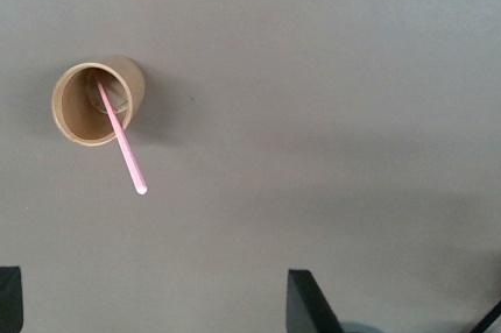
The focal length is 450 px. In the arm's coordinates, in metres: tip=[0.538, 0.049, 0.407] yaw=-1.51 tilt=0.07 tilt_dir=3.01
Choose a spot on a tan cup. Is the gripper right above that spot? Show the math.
Tan cup: pixel (78, 111)
Spot straight below the gripper: (181, 105)
Error right in the image ≈ -0.110 m
Error up in the image ≈ 0.007 m
Image right, in the arm's axes = (cos(yaw), sin(yaw)) = (cos(-1.51), sin(-1.51)) = (0.061, -0.998)
Image up, in the arm's axes = (-sin(yaw), cos(yaw)) = (0.998, 0.061)
Move = error right × image right + error up × image up = -0.110 × (0.061, -0.998) + 0.007 × (0.998, 0.061) = (0.000, 0.110) m
Target = tip + move = (0.538, 0.049) + (0.000, 0.110) = (0.538, 0.159) m
Distance to move = √(0.000² + 0.110²) = 0.110 m
Lined up (within 0.02 m)? 0.110 ≥ 0.02, so no
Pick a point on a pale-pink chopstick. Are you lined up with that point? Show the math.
Pale-pink chopstick: pixel (138, 181)
Spot straight below the gripper: (181, 105)
Error right in the image ≈ -0.033 m
Error up in the image ≈ -0.031 m
Image right, in the arm's axes = (cos(yaw), sin(yaw)) = (cos(-1.51), sin(-1.51)) = (0.061, -0.998)
Image up, in the arm's axes = (-sin(yaw), cos(yaw)) = (0.998, 0.061)
Move = error right × image right + error up × image up = -0.033 × (0.061, -0.998) + (-0.031) × (0.998, 0.061) = (-0.033, 0.031) m
Target = tip + move = (0.538, 0.049) + (-0.033, 0.031) = (0.505, 0.080) m
Distance to move = √((-0.033)² + 0.031²) = 0.045 m
Lined up (within 0.02 m)? 0.045 ≥ 0.02, so no
